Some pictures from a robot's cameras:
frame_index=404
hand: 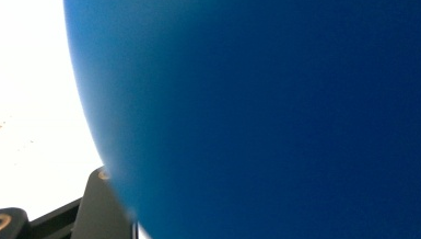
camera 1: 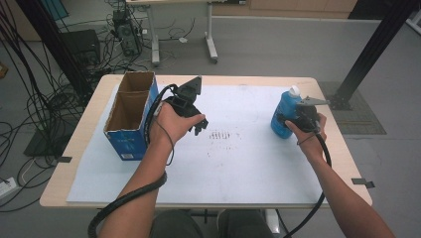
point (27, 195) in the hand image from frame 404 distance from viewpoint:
16 centimeters
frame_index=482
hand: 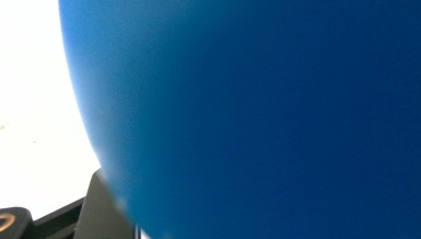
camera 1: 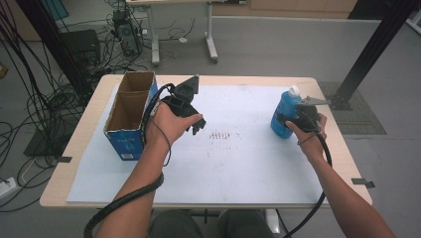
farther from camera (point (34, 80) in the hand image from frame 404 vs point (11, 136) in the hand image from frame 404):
Point (34, 80) in the hand image from frame 404
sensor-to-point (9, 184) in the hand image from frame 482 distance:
16 centimeters
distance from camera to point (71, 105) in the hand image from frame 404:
21 centimeters
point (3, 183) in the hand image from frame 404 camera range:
16 centimeters
